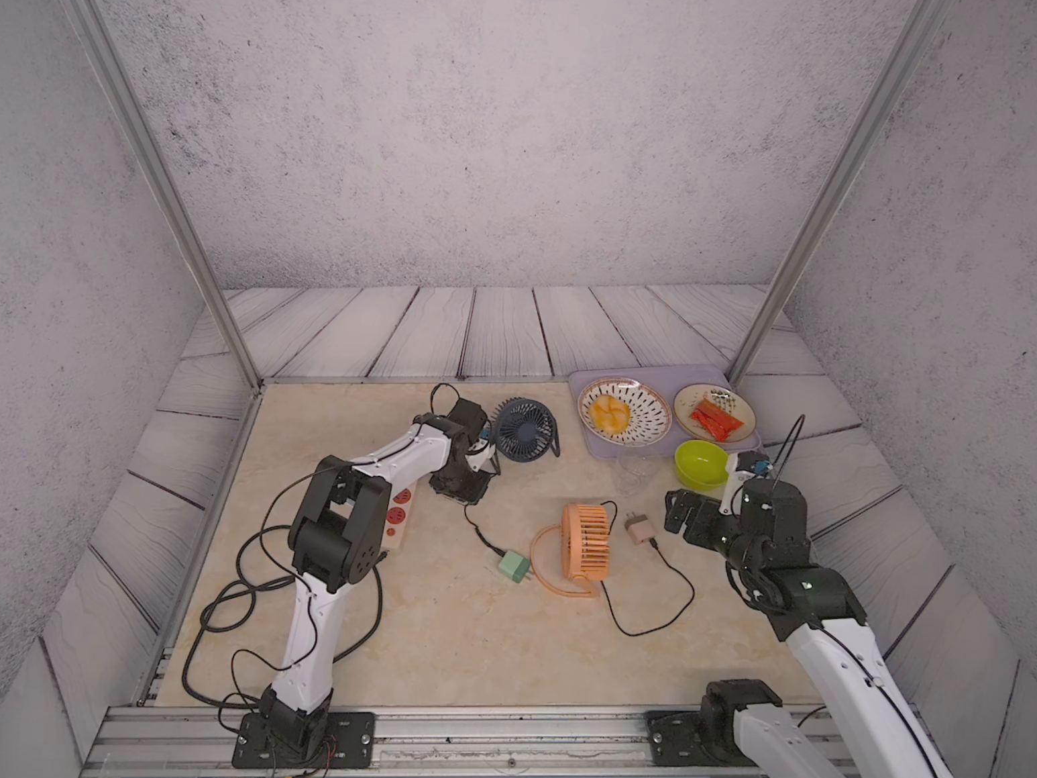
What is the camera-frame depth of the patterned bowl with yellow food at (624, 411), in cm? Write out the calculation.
True span ~ 21.0 cm
Edge pixels: (577, 411), (671, 411)
Apparent span = 671 - 577 = 94 px
Focal length ~ 510 px
Distance = focal length * true span / apparent span = 510 * 21.0 / 94 = 113.9 cm
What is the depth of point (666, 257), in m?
1.028
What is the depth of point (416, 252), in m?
1.021
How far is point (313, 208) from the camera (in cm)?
94.8
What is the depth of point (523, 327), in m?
1.156
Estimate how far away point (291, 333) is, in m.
1.172
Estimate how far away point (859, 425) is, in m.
0.879
